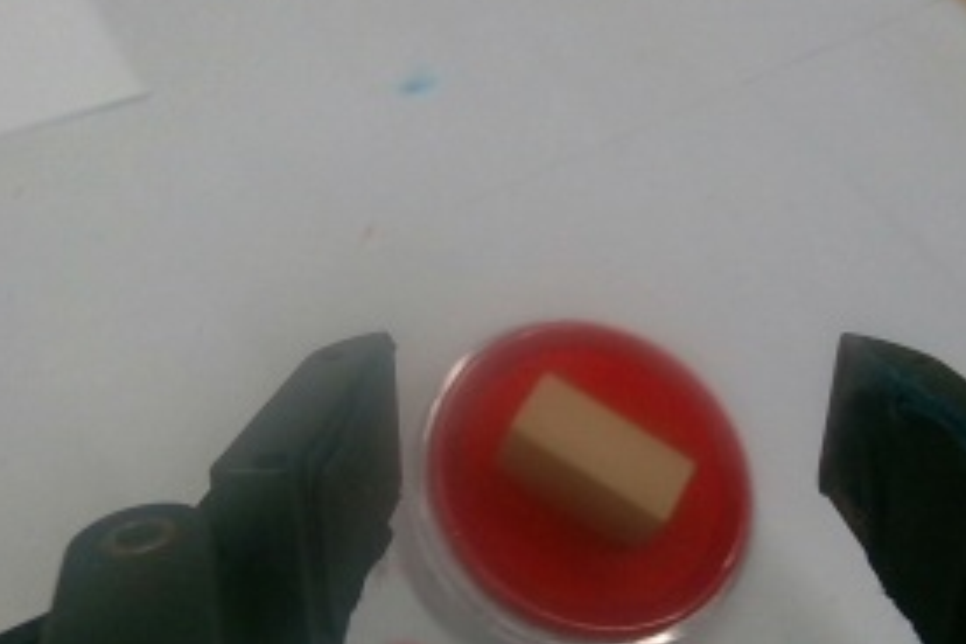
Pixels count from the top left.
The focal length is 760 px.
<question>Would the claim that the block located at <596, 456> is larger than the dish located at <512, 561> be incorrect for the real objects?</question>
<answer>Yes.</answer>
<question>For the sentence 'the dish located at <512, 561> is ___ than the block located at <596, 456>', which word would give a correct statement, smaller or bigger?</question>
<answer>Bigger.</answer>
